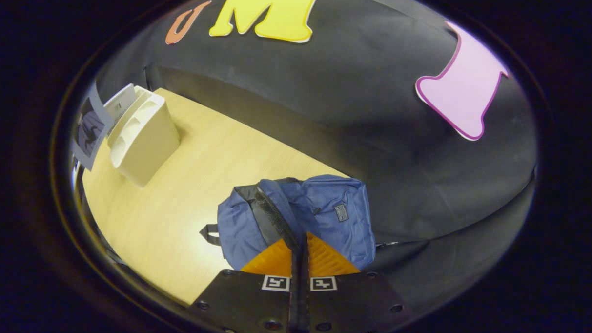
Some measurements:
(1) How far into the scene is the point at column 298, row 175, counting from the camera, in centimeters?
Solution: That's 48.3 cm.
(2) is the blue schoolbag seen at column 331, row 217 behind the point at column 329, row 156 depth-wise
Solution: Nope.
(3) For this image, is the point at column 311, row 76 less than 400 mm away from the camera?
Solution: Yep.
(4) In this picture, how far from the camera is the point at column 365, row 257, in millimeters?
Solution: Roughly 309 mm from the viewpoint.
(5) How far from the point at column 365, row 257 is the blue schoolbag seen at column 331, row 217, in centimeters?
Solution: I get 15.3 cm.
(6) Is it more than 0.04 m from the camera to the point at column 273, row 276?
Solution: Yep.
